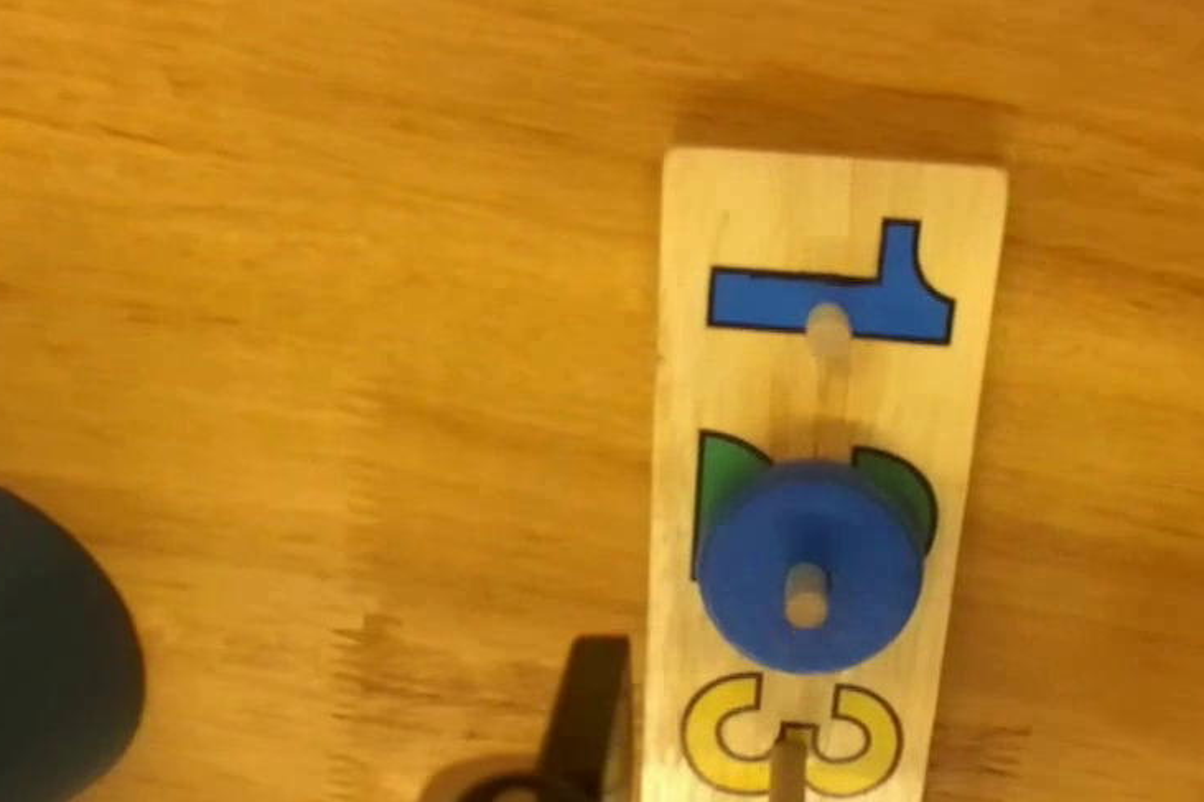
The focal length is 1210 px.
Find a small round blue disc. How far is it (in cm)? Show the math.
Position in the image: (812, 519)
Edges: (739, 651), (880, 491)
Size in the image = √((880 - 739)² + (651 - 491)²) = 213 px
True size ≈ 3.7 cm
Distance from the camera = focal length × true size / size in the image = 1210 × 3.7 / 213 = 21.0 cm
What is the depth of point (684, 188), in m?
0.196
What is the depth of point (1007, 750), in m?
0.240
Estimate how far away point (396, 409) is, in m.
0.218
